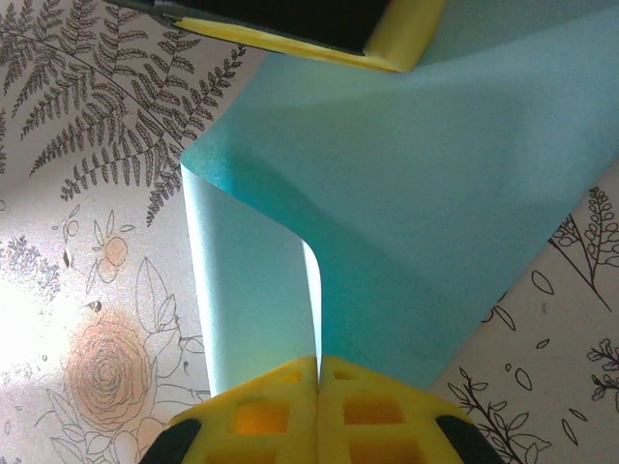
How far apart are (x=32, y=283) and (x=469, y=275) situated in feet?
0.534

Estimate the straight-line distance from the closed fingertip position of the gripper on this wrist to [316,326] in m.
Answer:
0.017

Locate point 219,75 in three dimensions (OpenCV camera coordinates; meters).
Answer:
(-0.032, -0.053, 0.129)

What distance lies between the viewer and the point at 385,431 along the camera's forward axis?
0.193 feet

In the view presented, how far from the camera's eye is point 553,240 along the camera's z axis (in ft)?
0.298

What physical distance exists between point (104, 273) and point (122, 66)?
3.13 inches

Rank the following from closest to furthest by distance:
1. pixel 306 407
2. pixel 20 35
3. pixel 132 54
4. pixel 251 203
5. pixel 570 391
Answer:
pixel 306 407 → pixel 570 391 → pixel 251 203 → pixel 132 54 → pixel 20 35

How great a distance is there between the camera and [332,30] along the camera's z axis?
69 mm

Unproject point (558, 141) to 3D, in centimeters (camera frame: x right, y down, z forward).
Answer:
(6.0, -2.2, 9.1)

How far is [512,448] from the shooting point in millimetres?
90

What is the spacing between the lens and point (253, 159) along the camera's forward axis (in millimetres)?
119

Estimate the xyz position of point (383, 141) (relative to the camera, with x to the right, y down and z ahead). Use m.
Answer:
(0.020, -0.025, 0.104)

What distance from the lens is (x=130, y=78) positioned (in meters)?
0.142

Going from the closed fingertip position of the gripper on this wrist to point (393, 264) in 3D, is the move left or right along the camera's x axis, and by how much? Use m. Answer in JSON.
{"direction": "right", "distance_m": 0.021}

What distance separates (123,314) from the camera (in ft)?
0.437

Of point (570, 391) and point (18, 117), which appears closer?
point (570, 391)

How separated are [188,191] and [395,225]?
70 millimetres

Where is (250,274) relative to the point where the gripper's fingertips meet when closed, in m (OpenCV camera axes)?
(-0.020, -0.023, 0.023)

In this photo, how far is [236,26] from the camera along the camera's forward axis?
0.211ft

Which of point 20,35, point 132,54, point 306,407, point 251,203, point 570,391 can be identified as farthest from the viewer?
point 20,35

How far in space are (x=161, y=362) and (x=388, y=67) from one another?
11.5 cm

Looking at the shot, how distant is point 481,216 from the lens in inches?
3.75

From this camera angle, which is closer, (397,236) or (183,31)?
(397,236)

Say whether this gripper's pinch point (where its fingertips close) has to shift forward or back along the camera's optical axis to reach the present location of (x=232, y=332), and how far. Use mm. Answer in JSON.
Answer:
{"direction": "forward", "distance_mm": 23}

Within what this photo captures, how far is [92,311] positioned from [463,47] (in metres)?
0.149

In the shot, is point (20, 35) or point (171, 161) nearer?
point (171, 161)
